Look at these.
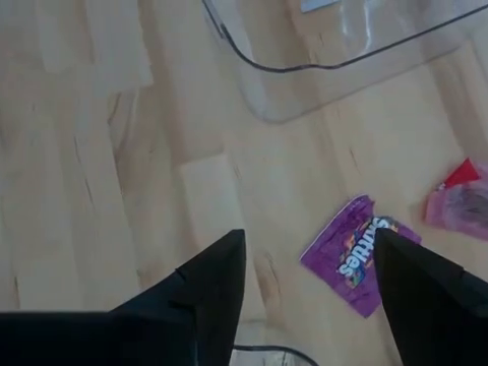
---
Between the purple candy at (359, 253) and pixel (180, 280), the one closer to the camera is pixel (180, 280).
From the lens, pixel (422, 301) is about 7.1cm away.
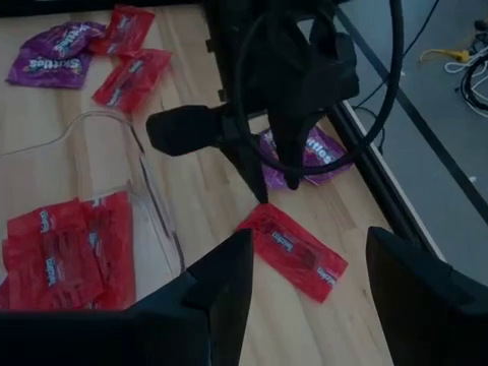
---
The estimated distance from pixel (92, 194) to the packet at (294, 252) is 21.3cm.
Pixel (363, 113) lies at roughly 166.3cm from the camera.
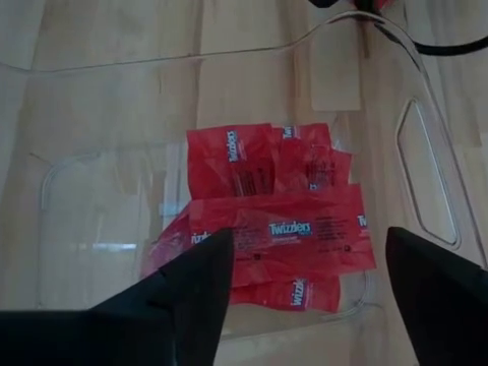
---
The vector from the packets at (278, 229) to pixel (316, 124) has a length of 9.3cm.
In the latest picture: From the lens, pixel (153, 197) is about 24.9cm away.
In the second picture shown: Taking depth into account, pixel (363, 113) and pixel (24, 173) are 158.9cm apart.
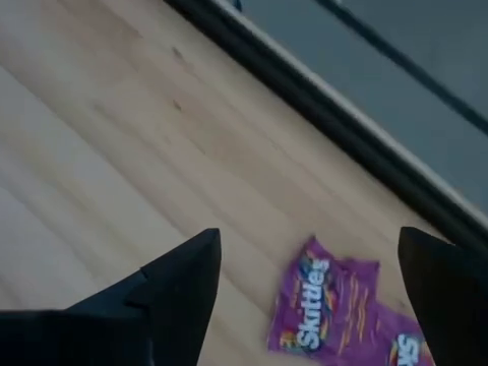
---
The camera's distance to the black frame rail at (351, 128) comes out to 25.0cm.
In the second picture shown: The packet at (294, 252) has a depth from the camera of 32.8cm.
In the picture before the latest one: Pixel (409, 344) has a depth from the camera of 21.3cm.
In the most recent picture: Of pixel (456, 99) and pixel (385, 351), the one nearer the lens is pixel (385, 351).
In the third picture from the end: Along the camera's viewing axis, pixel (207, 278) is 7.2cm out.
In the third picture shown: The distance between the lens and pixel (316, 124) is 25.0cm.
